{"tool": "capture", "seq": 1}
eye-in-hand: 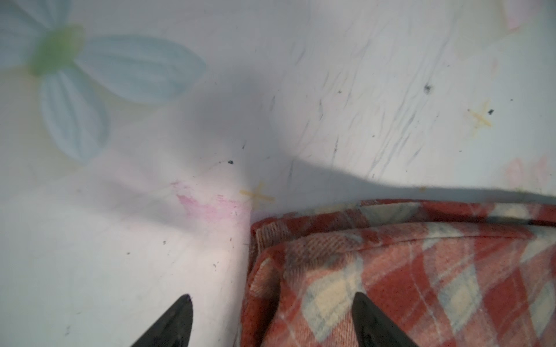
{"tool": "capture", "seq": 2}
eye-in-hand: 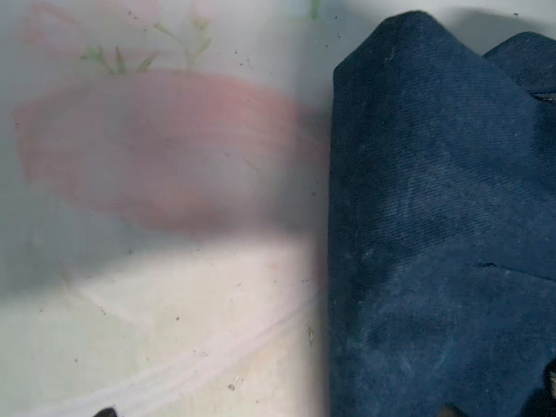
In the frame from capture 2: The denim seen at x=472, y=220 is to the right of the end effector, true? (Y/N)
Y
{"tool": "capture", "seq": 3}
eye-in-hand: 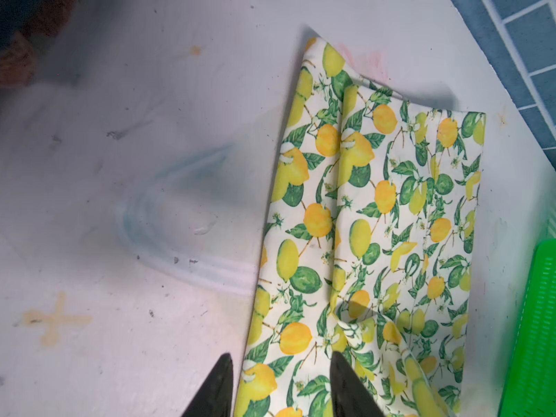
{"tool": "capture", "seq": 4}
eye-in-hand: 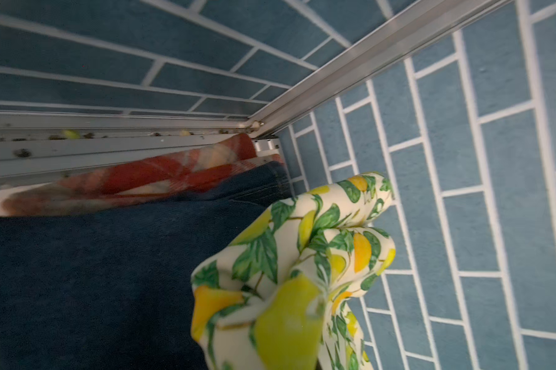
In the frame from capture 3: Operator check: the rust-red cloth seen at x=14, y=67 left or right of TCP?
left
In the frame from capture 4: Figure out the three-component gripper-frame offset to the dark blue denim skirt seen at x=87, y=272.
left: 94 millimeters, then up: 12 millimeters, then forward: 15 millimeters
